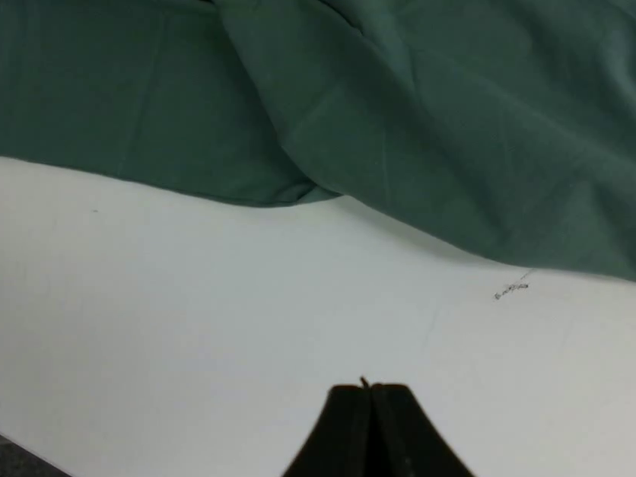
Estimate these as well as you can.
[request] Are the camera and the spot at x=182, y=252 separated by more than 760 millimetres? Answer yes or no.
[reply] no
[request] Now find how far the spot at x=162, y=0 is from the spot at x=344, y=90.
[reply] approx 14.3 centimetres
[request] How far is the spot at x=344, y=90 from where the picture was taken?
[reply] 37.5 centimetres or so.
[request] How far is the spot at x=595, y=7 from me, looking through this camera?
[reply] About 33.3 centimetres.
